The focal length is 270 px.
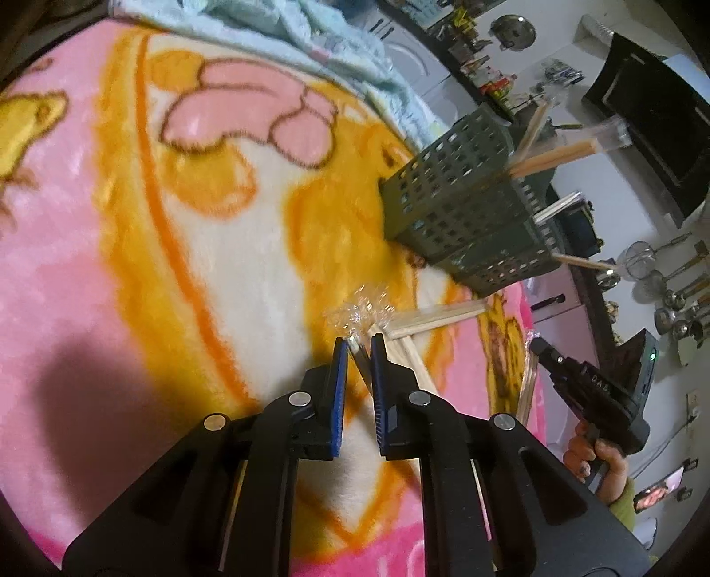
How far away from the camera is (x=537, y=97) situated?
1154 millimetres

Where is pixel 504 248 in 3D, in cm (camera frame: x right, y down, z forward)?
(14.1, -3.2, 23.0)

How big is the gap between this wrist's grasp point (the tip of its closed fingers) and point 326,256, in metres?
0.062

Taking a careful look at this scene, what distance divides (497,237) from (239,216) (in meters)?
0.209

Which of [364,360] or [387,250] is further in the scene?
[387,250]

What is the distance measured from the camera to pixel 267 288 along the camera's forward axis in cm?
12.8

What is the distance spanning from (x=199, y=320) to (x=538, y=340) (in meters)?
0.304

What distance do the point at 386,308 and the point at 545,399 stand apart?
55.6cm

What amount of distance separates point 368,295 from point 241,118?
0.501 ft

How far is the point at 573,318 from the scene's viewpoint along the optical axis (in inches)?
18.70

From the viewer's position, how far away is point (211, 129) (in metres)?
0.134

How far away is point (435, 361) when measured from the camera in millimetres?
200

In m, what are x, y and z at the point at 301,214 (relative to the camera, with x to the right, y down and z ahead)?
(-0.033, -0.041, 0.161)

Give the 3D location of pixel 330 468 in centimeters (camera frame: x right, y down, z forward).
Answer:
(-1.2, 9.1, 11.2)

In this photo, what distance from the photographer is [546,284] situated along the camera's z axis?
1.815ft

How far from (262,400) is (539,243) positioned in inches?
9.98

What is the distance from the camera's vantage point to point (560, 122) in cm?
104.7

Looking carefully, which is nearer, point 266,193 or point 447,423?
point 447,423

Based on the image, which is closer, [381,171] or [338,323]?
[338,323]

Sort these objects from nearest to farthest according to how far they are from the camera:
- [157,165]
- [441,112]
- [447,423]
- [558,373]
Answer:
[447,423]
[157,165]
[558,373]
[441,112]

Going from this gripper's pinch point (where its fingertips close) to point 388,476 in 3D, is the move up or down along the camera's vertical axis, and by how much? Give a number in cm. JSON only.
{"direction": "down", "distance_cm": 7.8}

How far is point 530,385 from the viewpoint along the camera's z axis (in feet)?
0.794

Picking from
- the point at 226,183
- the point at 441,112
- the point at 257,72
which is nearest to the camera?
the point at 226,183

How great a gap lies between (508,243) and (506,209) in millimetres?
54

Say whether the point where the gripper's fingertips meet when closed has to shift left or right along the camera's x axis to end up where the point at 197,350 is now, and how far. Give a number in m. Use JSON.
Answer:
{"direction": "left", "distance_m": 0.063}

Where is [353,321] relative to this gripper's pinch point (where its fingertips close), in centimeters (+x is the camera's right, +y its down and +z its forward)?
(-0.1, -1.3, 2.2)

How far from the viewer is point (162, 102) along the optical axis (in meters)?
0.112
